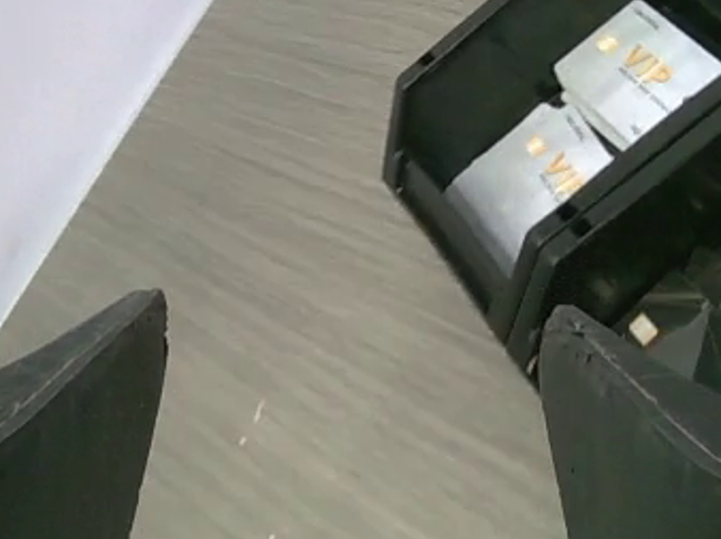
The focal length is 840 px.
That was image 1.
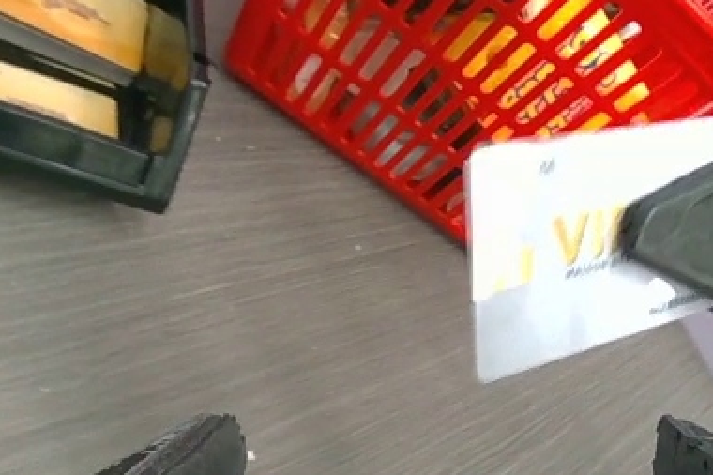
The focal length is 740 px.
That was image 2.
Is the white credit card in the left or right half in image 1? Right
